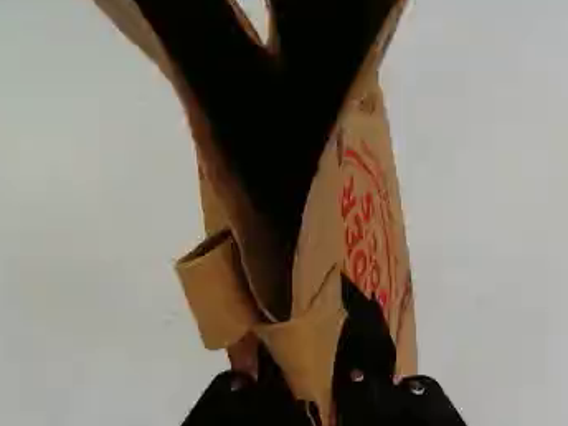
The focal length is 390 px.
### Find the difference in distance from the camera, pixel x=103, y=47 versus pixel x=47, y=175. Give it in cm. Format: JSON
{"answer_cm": 17}

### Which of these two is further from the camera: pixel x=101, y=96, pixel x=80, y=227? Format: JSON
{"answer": "pixel x=101, y=96"}

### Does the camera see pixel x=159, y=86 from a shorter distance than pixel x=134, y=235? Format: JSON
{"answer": false}

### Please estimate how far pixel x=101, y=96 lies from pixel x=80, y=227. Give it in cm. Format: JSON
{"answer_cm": 40}

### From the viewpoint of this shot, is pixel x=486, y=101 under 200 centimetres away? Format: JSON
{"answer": true}

